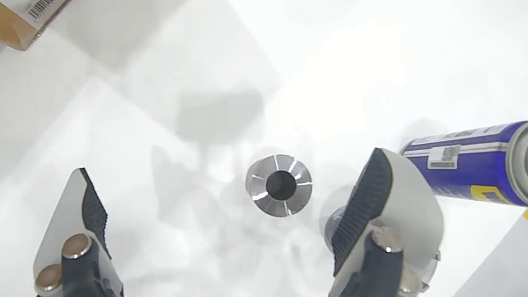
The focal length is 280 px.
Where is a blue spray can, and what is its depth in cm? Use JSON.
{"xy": [494, 166], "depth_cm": 13.5}
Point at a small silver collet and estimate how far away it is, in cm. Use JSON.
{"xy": [278, 187], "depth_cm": 17.0}
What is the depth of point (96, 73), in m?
0.229
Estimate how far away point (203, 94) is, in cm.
22.7
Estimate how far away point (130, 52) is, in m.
0.230
